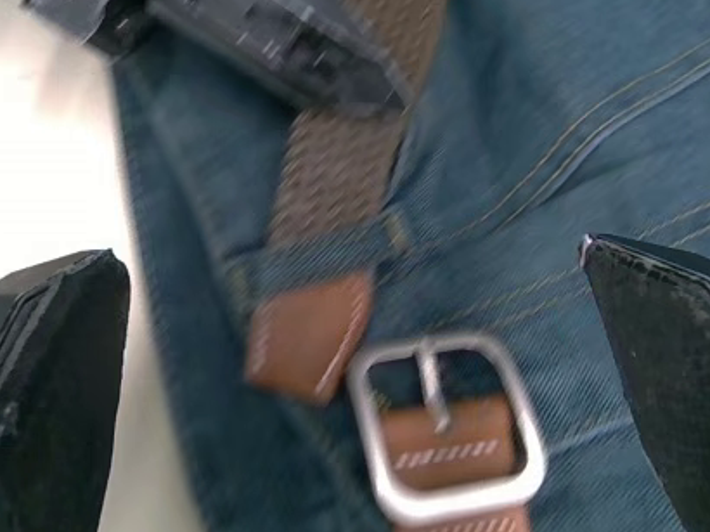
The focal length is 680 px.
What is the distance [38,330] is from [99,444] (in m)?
0.02

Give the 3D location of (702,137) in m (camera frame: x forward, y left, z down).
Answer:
(0.204, -0.102, -0.038)

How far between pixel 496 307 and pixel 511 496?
50 millimetres

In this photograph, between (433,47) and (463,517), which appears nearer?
(463,517)

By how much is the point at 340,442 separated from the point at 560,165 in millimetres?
101

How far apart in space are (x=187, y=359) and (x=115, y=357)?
0.08m

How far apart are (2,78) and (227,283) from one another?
0.12 meters

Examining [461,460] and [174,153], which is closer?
[461,460]

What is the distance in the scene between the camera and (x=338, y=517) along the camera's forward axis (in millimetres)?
155

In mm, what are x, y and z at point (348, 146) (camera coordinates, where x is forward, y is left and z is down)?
(176, 2, -31)

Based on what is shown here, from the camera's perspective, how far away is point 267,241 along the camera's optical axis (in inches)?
6.84

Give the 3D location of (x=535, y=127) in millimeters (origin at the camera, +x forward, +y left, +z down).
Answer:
(204, -54, -41)

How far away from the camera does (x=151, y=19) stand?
0.586ft

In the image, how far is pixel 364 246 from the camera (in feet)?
0.57

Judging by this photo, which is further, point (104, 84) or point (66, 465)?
point (104, 84)

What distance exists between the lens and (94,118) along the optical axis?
0.21 meters

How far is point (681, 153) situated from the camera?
202 millimetres

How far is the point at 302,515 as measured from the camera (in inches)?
6.16

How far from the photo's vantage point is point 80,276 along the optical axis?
7.9 centimetres

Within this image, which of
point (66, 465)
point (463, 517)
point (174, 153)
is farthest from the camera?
point (174, 153)

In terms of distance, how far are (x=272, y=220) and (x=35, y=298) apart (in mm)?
107

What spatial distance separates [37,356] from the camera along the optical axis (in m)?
0.07

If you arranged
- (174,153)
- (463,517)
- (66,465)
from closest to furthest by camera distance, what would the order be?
(66,465) < (463,517) < (174,153)
